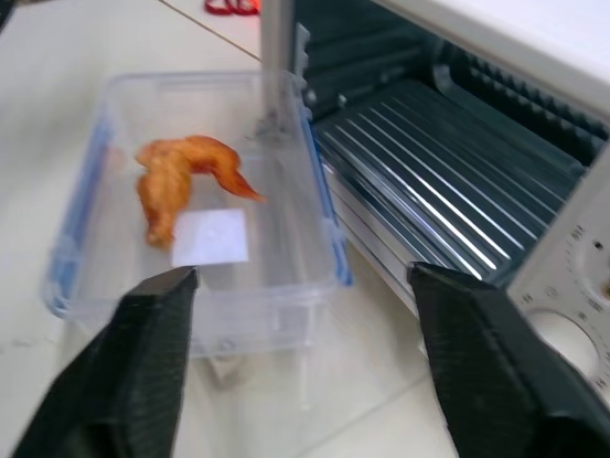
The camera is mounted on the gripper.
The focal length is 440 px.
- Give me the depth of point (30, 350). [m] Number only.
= 0.268
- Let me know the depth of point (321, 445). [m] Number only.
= 0.234
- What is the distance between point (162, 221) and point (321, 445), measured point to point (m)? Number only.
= 0.162
